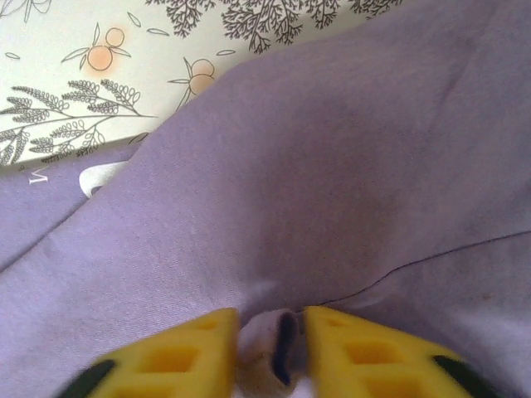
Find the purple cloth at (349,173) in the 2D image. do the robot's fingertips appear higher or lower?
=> Lower
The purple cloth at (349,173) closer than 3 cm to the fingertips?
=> No
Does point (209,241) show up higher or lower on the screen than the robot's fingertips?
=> Higher
